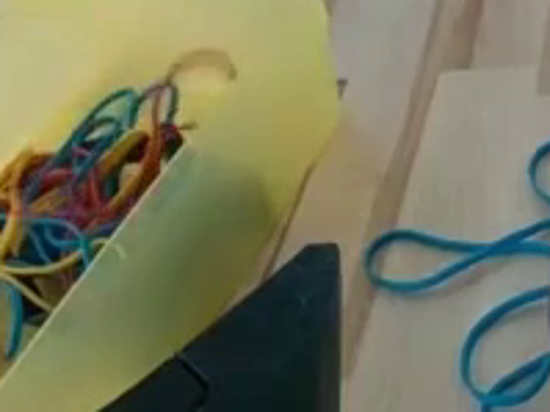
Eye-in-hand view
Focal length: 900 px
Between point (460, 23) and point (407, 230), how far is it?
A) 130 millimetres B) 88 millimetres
A)
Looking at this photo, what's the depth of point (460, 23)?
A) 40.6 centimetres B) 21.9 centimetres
A)
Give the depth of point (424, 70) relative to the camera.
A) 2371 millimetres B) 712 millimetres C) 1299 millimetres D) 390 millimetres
D)
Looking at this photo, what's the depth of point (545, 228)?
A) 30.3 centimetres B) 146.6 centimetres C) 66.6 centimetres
A)
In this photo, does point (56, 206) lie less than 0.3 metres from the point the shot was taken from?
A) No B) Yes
A)
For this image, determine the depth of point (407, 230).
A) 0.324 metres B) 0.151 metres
A)
